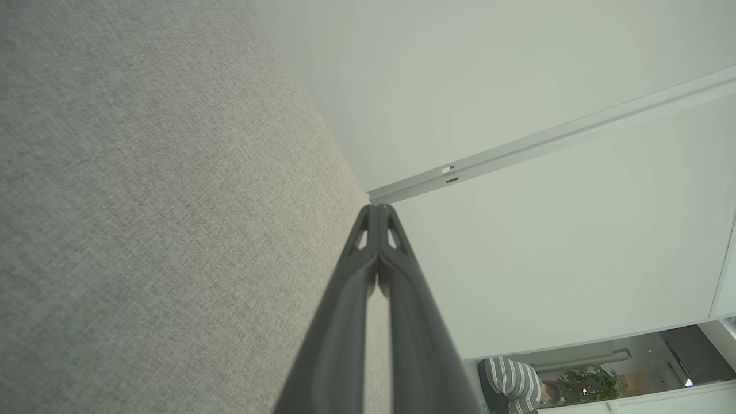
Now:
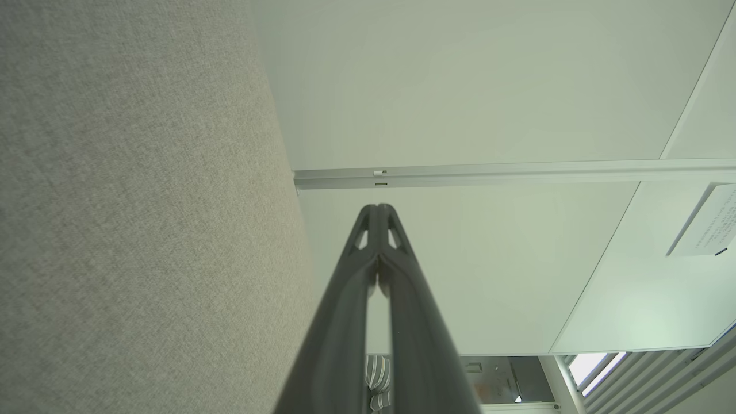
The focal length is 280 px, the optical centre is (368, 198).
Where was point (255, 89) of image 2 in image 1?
[316, 133]
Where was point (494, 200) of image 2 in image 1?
[583, 161]
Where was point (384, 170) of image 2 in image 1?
[451, 166]
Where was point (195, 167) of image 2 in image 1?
[289, 209]
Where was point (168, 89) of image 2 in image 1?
[256, 155]
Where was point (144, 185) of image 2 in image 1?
[259, 232]
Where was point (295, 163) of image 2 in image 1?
[366, 185]
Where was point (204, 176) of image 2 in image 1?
[298, 214]
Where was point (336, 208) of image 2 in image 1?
[415, 216]
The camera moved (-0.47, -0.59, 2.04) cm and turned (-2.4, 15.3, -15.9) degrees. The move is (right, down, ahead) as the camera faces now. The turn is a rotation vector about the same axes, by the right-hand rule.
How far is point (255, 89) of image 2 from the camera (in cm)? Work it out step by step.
Same point in image 1: (316, 133)
Lens distortion: small
With the camera's turn undone = (316, 133) rotated by (2.4, -15.3, 15.9) degrees = (257, 91)
Parallax in x = 257 − 255 = 2 px, too small to triangulate
Estimated depth ≈ 30.2 cm
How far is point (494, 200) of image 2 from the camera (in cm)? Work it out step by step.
Same point in image 1: (583, 161)
Lens distortion: small
With the camera's turn undone = (583, 161) rotated by (2.4, -15.3, 15.9) degrees = (486, 198)
Parallax in x = 486 − 494 = -8 px, too small to triangulate
Estimated depth ≈ 78.5 cm
